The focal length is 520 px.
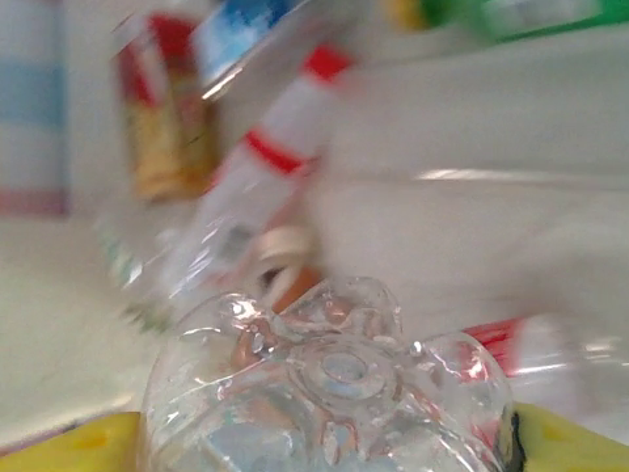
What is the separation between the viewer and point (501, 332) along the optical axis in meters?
0.21

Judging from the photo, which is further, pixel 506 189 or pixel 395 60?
pixel 395 60

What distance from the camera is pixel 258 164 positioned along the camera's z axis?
1.053 feet

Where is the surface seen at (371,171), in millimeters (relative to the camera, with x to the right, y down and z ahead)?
(34, -39, 311)

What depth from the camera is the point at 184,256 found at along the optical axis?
366 millimetres

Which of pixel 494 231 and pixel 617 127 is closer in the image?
pixel 617 127

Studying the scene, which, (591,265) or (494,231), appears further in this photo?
(494,231)

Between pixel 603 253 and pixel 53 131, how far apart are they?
735mm

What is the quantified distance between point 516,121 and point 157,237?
287 mm

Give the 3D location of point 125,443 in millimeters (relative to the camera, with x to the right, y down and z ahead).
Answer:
(-31, 35, 84)

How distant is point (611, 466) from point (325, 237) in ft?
0.91

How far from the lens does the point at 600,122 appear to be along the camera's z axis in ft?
0.72

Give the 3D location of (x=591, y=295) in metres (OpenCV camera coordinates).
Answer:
(0.121, 0.026, 0.225)

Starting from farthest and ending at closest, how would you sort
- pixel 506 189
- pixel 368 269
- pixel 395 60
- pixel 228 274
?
pixel 228 274 > pixel 368 269 > pixel 395 60 > pixel 506 189

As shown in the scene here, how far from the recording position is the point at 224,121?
41.4 centimetres

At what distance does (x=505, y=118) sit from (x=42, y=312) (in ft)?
1.29

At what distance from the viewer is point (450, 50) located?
10.63 inches

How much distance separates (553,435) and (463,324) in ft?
0.65

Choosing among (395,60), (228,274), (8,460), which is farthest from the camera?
(228,274)

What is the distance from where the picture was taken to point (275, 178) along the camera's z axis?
0.32 meters

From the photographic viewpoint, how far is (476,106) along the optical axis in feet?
0.86

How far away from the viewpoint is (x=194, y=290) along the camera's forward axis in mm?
369

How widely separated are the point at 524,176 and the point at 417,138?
0.214 feet
